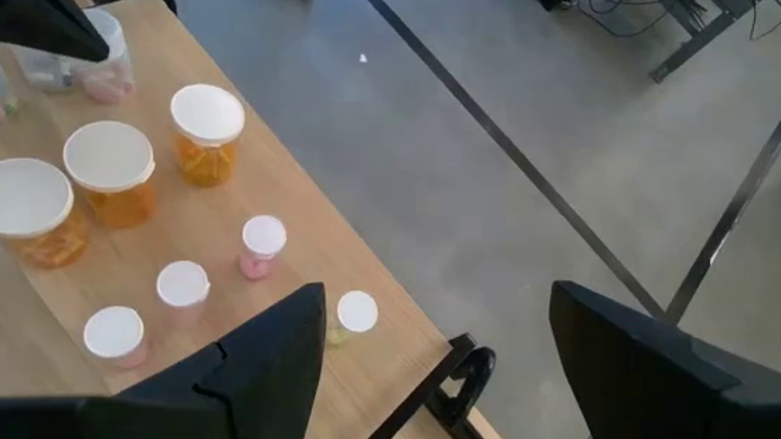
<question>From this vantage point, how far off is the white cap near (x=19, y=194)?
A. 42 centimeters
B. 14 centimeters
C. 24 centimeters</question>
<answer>C</answer>
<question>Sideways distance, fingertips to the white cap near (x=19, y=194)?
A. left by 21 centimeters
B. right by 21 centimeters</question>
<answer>A</answer>
